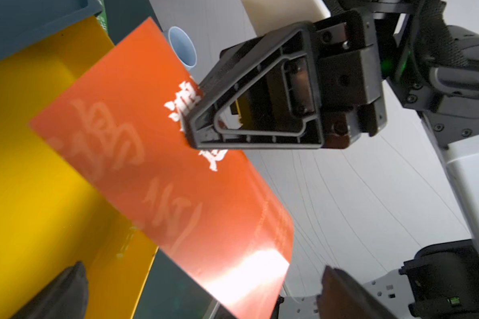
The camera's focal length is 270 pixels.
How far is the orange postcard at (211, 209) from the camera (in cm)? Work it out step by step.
True size ≈ 13.5 cm
Opposite edges: (89, 70), (281, 288)
Apparent size = √((281 − 89)² + (288 − 70)²) = 290 px
Depth = focal length × true size ÷ apparent size = 270 × 13.5 ÷ 290 = 12.6 cm
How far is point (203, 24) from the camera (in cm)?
69.4
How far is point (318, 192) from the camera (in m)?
0.69
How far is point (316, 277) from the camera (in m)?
0.76
